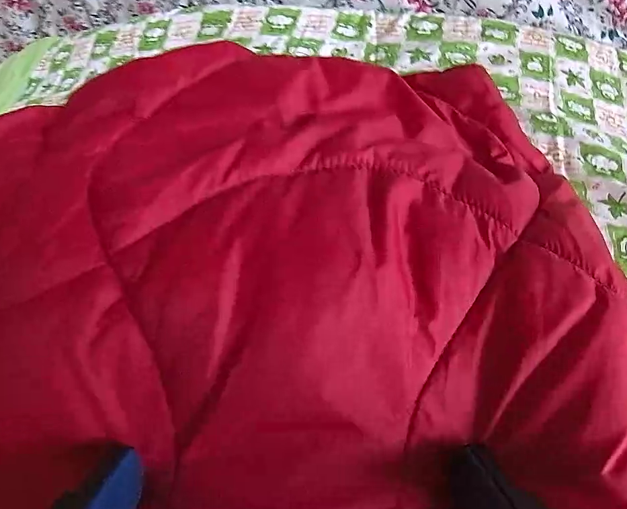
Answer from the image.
distance from camera to the spot at pixel <78, 291>: 0.12 m
closer: the spot at pixel <218, 393> or the spot at pixel <324, 239>: The spot at pixel <218, 393>
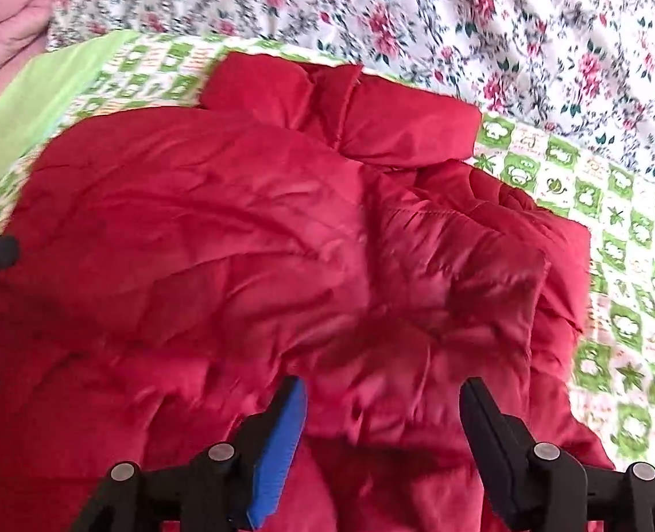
distance from camera to the spot at pixel <365, 314>: 0.16 m
closer: the spot at pixel <539, 499> or the spot at pixel <268, 214>: The spot at pixel <539, 499>
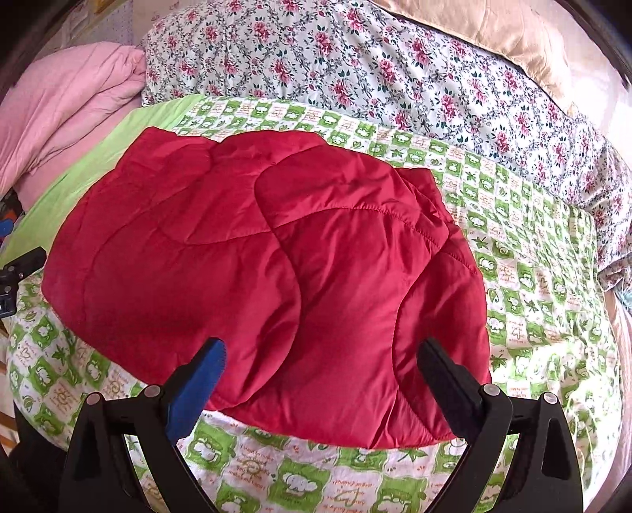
distance from camera to the spot at pixel <493, 299>: 0.25 m
closer: the spot at pixel <365, 414> or the spot at pixel <319, 199>: The spot at pixel <365, 414>
